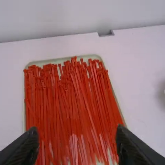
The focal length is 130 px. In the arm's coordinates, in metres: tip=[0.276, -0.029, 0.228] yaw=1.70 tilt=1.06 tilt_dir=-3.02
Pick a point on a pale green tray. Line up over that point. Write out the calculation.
Pale green tray: at (27, 65)
Where the gripper would land: (76, 162)
Offset right in the image ≈ -0.162 m
Offset up in the image ≈ 0.275 m
Image right, in the arm's axes = (cos(yaw), sin(yaw)) = (cos(1.70), sin(1.70)) = (-0.129, 0.992)
Image up, in the arm's axes = (-sin(yaw), cos(yaw)) = (-0.992, -0.129)
Move = offset right × image right + offset up × image up = -0.162 × (-0.129, 0.992) + 0.275 × (-0.992, -0.129) = (-0.252, -0.196) m
New position = tip + move = (0.276, -0.029) + (-0.252, -0.196) = (0.024, -0.225) m
Length of the move = √((-0.252)² + (-0.196)²) = 0.319 m
Lined up before the move (within 0.02 m)? 0.319 ≥ 0.02, so no
